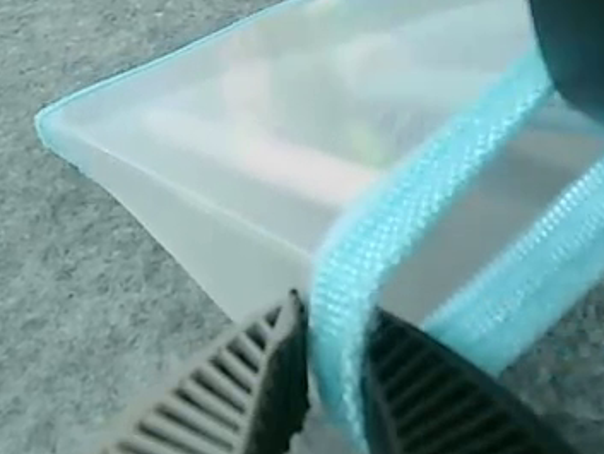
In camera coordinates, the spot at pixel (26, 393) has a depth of 9.3 in.
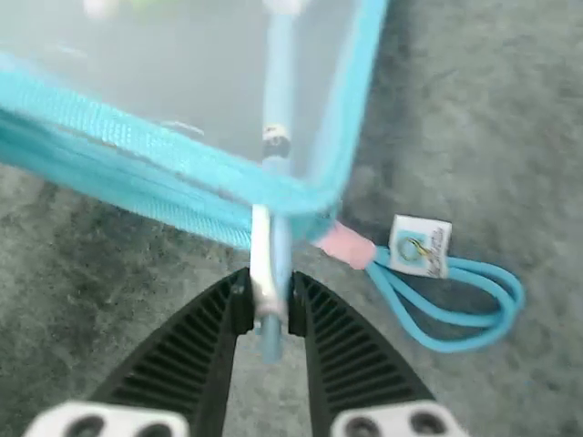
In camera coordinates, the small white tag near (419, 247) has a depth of 8.4 in.
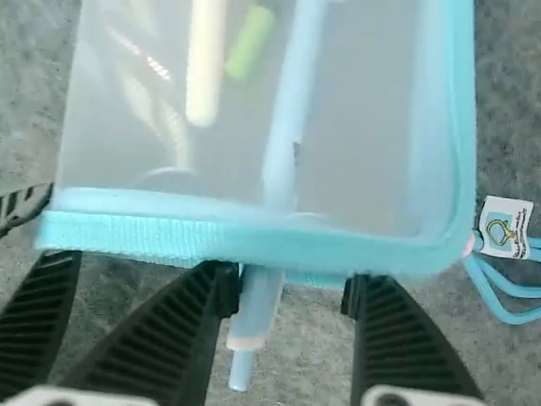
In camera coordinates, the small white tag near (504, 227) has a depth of 8.7 in.
